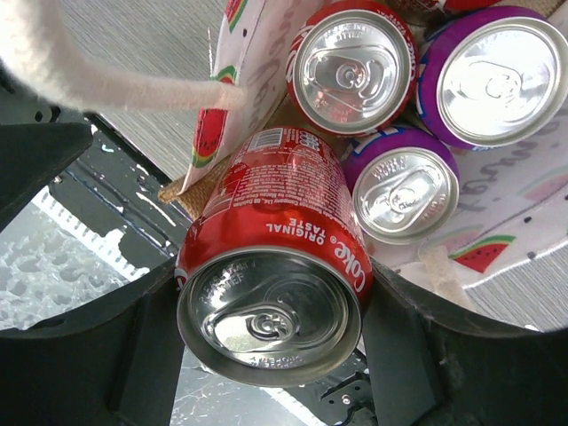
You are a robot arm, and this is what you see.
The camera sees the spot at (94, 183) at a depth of 34.9 centimetres.
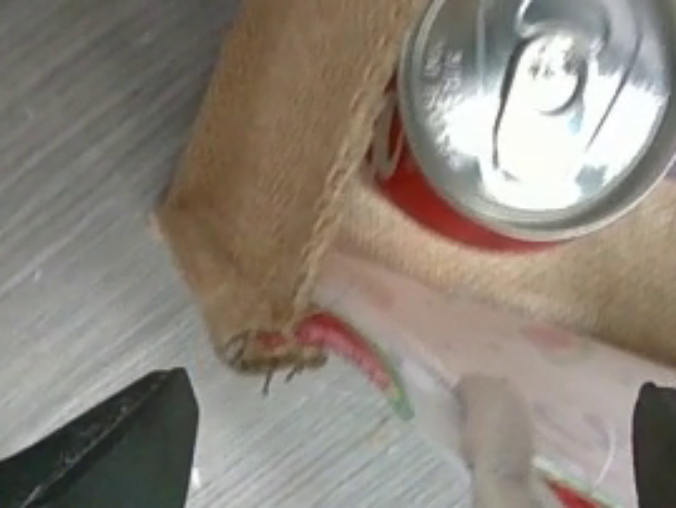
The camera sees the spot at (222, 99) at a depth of 25.6 centimetres.
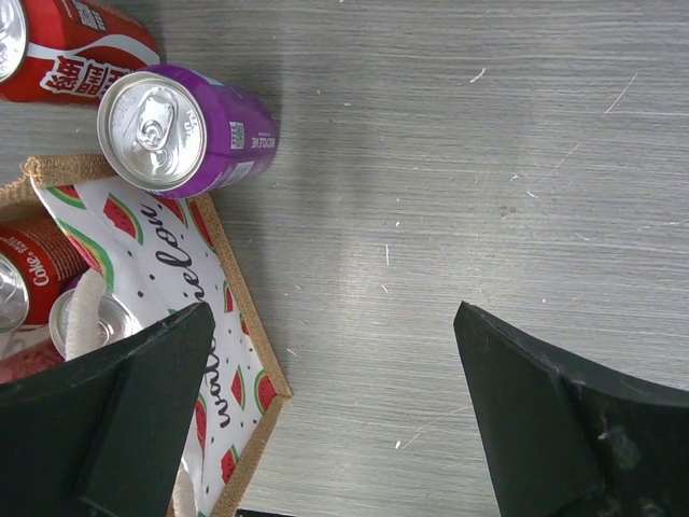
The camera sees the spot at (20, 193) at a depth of 18.4 centimetres.
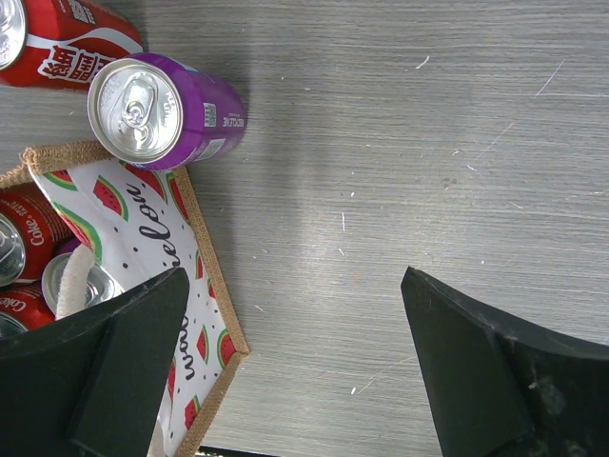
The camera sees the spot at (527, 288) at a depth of 31.7 centimetres.
